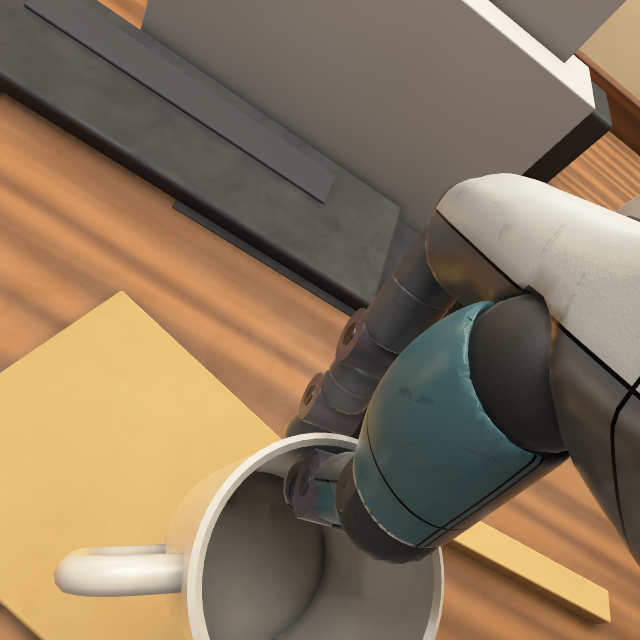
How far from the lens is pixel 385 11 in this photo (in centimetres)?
50.2

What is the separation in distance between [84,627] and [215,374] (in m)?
0.196

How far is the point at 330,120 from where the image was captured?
1.963 ft

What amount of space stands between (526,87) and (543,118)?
0.125 feet

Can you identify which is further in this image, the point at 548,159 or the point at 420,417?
the point at 548,159

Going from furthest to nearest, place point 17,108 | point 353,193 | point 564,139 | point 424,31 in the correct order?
point 564,139, point 353,193, point 424,31, point 17,108

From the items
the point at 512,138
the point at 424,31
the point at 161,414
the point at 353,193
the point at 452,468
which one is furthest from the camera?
the point at 353,193

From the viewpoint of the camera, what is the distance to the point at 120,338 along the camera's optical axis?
0.405 metres

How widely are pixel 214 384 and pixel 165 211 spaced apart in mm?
183

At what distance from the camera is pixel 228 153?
548 millimetres

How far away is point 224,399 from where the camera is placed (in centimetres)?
42.3

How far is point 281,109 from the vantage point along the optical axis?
605 mm

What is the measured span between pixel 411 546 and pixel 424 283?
7.6cm

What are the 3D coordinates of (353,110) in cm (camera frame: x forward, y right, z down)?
(58.2, 3.7, -23.4)

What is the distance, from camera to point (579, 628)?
1.627 feet

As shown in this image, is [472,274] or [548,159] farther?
[548,159]

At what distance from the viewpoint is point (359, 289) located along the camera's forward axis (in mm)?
544

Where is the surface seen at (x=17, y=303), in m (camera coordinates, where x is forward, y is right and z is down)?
(0.387, -0.225, -0.012)

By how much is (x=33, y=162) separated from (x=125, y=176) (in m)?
0.077

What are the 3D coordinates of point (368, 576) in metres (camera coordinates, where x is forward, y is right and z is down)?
(0.208, 0.019, 0.103)

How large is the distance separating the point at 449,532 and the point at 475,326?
4.8cm

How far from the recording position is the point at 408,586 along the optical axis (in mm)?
182

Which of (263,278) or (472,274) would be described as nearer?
(472,274)
